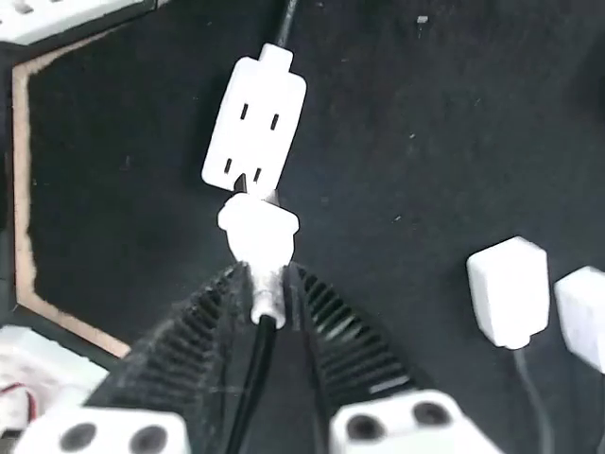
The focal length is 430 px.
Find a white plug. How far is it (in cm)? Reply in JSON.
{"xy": [507, 271], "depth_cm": 19.9}
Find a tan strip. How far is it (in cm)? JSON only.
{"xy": [28, 298], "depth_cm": 18.6}
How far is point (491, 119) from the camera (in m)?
0.194
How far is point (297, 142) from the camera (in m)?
0.183
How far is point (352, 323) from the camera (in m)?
0.101
